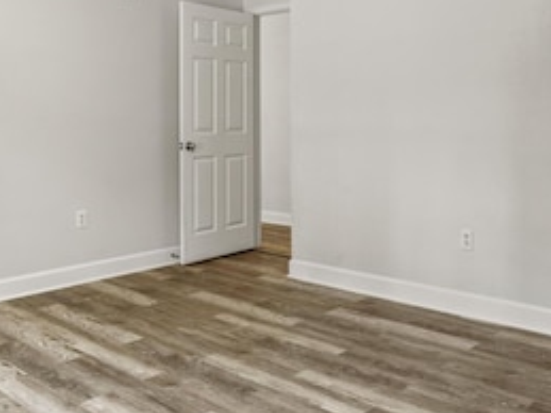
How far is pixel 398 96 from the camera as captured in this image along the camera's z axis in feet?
13.2

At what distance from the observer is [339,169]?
445 centimetres

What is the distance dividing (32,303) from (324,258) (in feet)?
6.53

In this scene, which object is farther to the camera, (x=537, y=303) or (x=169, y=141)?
(x=169, y=141)

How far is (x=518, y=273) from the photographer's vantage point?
3570mm

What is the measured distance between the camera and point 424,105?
3.89m

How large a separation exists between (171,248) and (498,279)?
280 cm

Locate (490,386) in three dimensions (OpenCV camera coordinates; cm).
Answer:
(98, 80, 284)

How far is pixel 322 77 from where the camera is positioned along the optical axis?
4.47m

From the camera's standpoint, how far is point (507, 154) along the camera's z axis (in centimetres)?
354

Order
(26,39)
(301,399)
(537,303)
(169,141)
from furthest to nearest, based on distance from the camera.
(169,141) → (26,39) → (537,303) → (301,399)

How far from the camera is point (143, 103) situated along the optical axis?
16.7 feet

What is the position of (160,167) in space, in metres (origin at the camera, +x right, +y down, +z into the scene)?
(-0.95, -0.35, 5.27)

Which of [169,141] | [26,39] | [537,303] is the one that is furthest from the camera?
[169,141]

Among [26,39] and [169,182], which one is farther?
[169,182]

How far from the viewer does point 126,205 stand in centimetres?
506

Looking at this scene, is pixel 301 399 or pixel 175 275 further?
pixel 175 275

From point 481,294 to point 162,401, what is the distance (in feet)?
6.50

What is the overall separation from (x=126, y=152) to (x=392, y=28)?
2346 millimetres

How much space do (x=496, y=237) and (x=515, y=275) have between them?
0.24m

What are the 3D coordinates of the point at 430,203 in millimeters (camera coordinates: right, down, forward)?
(1011, -30, 3941)

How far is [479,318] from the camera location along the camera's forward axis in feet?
12.3

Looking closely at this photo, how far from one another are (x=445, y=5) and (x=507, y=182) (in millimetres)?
1163
